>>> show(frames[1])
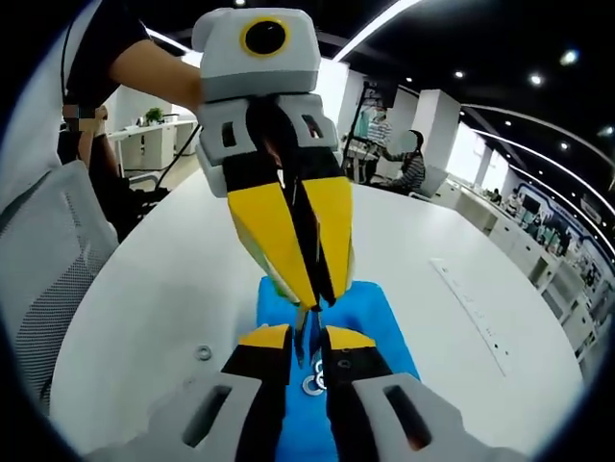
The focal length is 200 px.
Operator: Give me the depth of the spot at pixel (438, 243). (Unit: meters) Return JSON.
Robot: {"estimate_m": 0.462}
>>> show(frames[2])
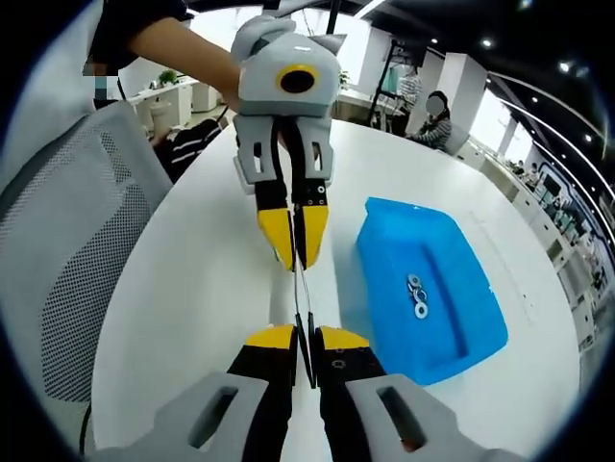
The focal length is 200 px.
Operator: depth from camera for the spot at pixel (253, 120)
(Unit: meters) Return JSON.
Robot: {"estimate_m": 0.140}
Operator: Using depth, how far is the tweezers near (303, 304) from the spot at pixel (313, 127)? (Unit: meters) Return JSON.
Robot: {"estimate_m": 0.147}
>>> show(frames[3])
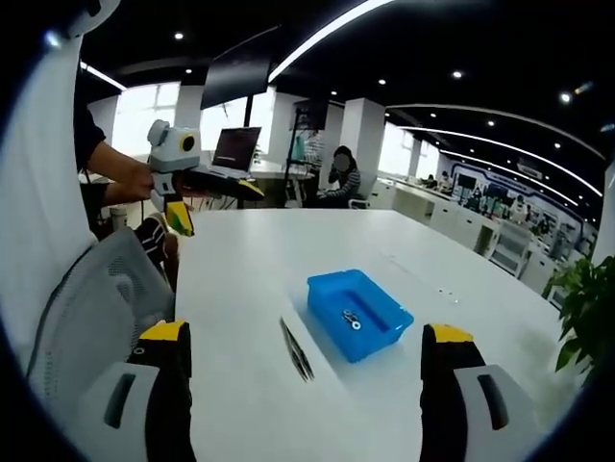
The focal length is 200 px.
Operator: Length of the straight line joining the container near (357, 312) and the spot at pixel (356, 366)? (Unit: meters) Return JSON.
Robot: {"estimate_m": 0.122}
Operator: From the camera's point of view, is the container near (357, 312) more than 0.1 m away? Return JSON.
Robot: {"estimate": true}
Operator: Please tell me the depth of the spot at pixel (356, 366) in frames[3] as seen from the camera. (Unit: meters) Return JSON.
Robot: {"estimate_m": 0.246}
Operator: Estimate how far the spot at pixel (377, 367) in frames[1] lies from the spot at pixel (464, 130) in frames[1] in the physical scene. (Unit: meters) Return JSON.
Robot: {"estimate_m": 5.874}
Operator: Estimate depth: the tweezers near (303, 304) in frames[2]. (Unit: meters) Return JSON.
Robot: {"estimate_m": 0.157}
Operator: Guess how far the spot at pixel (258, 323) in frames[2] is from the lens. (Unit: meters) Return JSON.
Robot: {"estimate_m": 0.139}
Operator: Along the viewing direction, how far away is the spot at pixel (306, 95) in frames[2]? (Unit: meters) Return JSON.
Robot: {"estimate_m": 0.124}
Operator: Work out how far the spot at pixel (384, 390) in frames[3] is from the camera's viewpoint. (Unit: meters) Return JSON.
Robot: {"estimate_m": 0.205}
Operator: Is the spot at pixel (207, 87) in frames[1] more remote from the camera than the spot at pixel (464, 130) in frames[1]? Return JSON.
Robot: {"estimate": false}
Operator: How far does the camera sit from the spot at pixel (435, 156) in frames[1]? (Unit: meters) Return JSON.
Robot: {"estimate_m": 3.344}
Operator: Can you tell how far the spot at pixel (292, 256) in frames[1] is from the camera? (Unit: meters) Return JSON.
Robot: {"estimate_m": 0.066}
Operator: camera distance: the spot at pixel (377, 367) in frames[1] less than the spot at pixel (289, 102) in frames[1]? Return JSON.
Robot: {"estimate": true}
